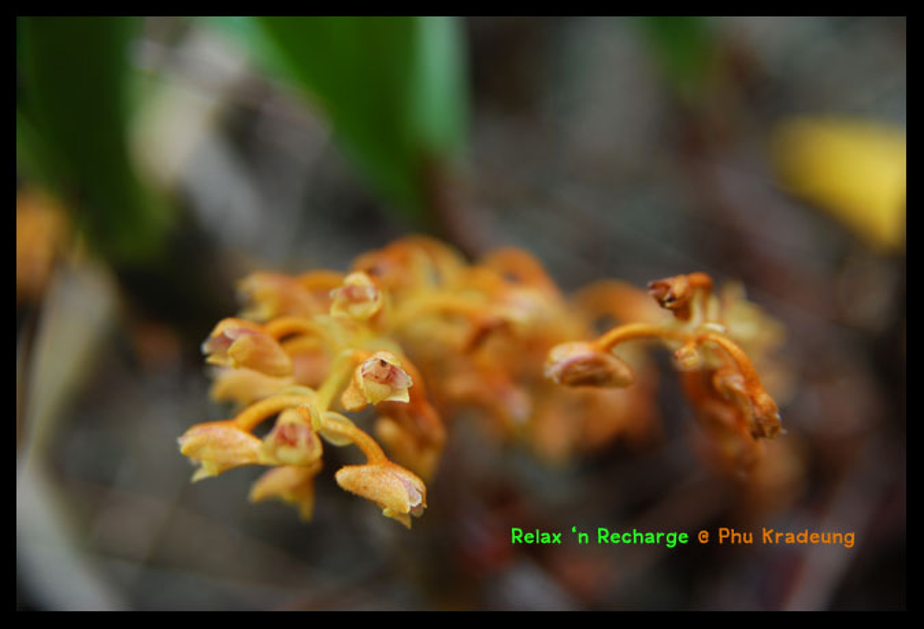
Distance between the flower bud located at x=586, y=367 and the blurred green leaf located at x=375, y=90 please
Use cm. 5.2 cm.
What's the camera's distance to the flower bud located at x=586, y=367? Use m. 0.092 m.
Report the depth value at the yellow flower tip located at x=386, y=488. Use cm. 8.4 cm.
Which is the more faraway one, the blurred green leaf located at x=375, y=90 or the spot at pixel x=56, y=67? The blurred green leaf located at x=375, y=90.
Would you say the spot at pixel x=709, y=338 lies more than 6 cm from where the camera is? Yes.
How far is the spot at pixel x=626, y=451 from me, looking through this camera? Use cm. 16.6 cm.
